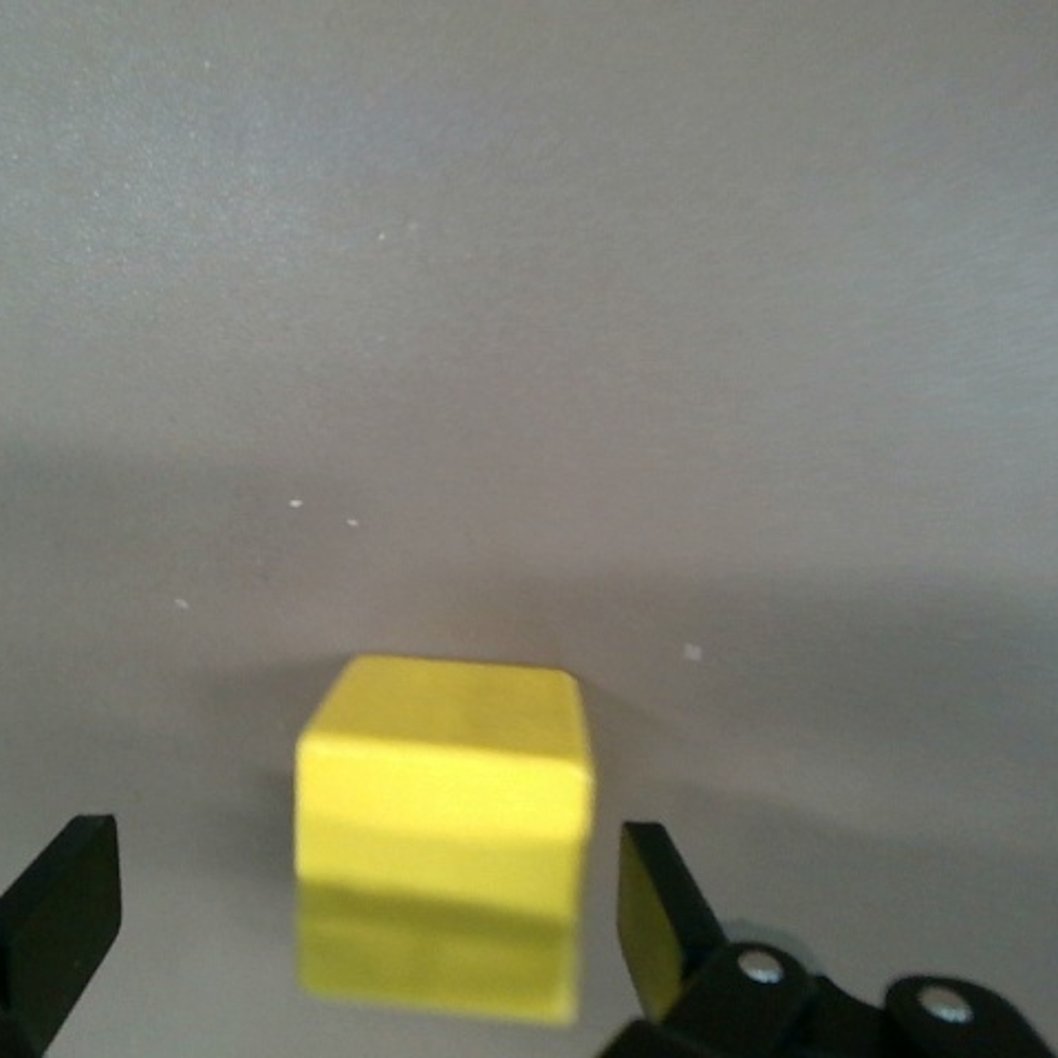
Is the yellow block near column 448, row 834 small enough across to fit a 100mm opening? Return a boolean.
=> True
